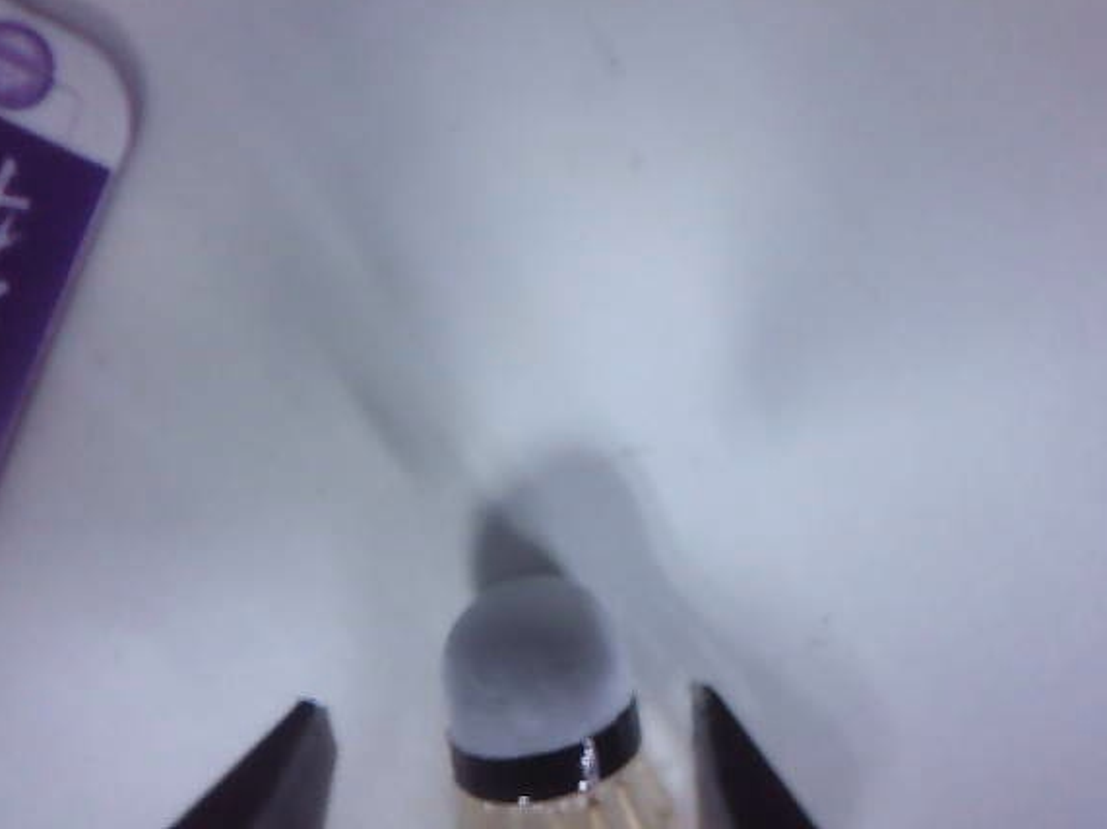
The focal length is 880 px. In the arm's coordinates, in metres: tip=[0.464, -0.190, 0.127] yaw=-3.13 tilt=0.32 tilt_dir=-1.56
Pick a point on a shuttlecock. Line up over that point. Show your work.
Shuttlecock: at (547, 756)
Where the gripper would land: (525, 625)
Gap right in the picture ≈ 0.004 m
Gap up in the picture ≈ -0.014 m
Picture right, in the arm's axes = (cos(yaw), sin(yaw)) = (cos(-3.13), sin(-3.13)) = (-1.000, -0.012)
Picture up, in the arm's axes = (-sin(yaw), cos(yaw)) = (0.012, -1.000)
Move = gap right * picture right + gap up * picture up = 0.004 * (-1.000, -0.012) + (-0.014) * (0.012, -1.000) = (-0.004, 0.014) m
Target = tip + move = (0.464, -0.190) + (-0.004, 0.014) = (0.460, -0.176) m
Length of the move = sqrt((-0.004)^2 + 0.014^2) = 0.015 m
Lined up already (within 0.02 m)? 0.015 < 0.02, so yes
